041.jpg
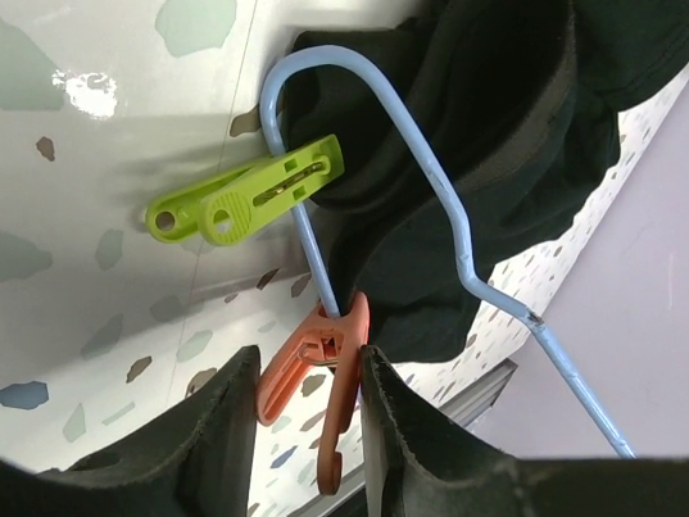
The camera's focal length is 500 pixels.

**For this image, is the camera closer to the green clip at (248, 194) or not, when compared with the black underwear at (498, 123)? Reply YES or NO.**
YES.

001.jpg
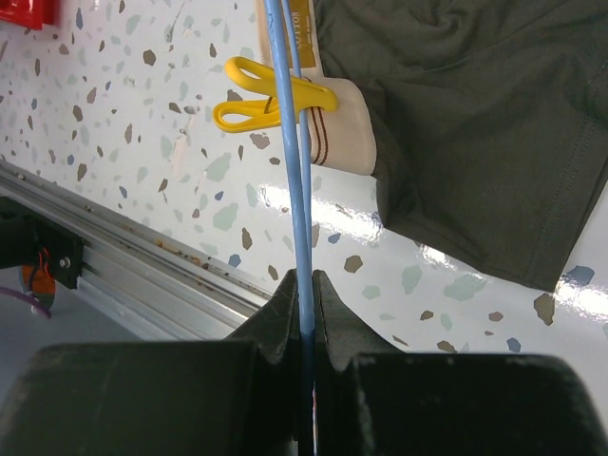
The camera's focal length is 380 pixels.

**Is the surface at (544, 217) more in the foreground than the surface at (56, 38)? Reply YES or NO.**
YES.

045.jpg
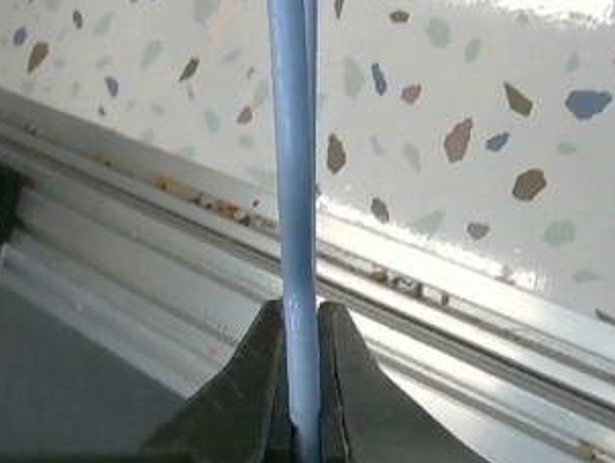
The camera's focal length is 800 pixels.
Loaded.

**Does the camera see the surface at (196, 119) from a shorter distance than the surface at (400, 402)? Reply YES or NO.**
NO.

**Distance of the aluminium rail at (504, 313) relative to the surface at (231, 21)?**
Approx. 21.9 centimetres.

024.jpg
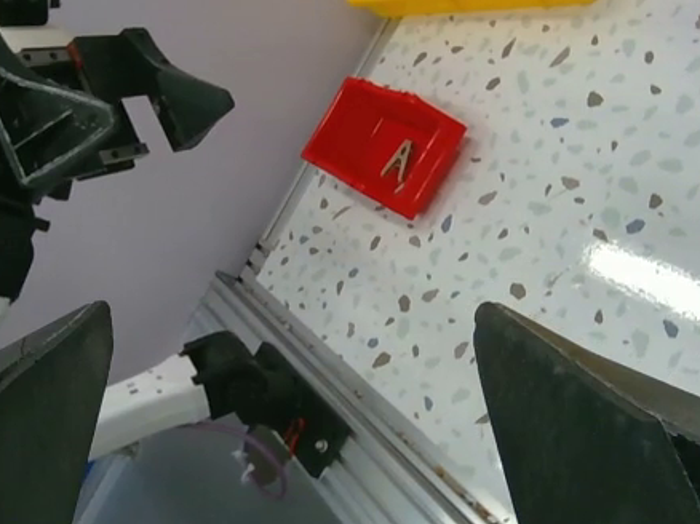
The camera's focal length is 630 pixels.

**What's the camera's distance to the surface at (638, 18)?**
Approx. 62.2 centimetres.

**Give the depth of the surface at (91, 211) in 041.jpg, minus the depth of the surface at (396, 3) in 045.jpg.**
-27.3 centimetres.

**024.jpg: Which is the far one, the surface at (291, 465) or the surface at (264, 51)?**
The surface at (264, 51).

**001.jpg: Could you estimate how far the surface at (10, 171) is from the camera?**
Approx. 52.7 centimetres.

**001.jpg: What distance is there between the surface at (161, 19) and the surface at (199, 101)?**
Approx. 9.0 centimetres.

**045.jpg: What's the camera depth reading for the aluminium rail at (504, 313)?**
Approx. 35.6 centimetres.

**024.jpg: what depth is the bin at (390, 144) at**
Approx. 79.7 centimetres.

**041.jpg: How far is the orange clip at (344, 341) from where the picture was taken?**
Approx. 14.7 centimetres.

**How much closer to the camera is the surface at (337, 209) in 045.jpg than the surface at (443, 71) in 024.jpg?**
38.4 centimetres.

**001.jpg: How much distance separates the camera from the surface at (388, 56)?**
Approx. 24.4 centimetres.

